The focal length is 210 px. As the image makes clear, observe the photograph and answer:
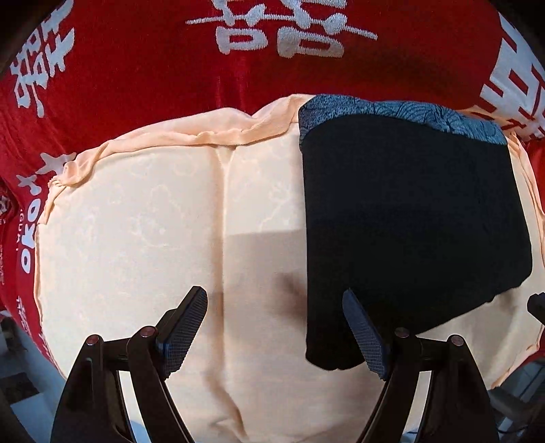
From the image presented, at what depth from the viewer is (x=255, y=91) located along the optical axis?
0.204m

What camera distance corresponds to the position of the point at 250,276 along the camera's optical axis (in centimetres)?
19.6

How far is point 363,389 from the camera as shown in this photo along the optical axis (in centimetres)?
15.0

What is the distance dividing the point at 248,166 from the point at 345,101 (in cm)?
12.3

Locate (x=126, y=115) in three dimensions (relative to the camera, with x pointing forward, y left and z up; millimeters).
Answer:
(217, 215, 169)

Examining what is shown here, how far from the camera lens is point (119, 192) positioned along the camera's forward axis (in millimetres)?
228

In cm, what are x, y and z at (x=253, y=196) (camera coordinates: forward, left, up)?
(21.0, 1.9, 3.5)

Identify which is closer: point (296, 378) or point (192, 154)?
point (296, 378)

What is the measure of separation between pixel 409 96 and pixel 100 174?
0.453 meters

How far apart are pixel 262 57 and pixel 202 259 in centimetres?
22.1

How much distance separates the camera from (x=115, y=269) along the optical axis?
0.686 feet

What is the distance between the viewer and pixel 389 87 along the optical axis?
6.89 inches

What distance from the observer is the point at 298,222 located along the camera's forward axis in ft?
0.635

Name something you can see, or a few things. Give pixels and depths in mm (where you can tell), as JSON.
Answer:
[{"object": "peach cushion", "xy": [136, 239], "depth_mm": 212}, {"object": "red cloth", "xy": [136, 68]}]

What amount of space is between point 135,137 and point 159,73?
4.26 inches

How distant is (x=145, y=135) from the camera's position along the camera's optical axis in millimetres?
234
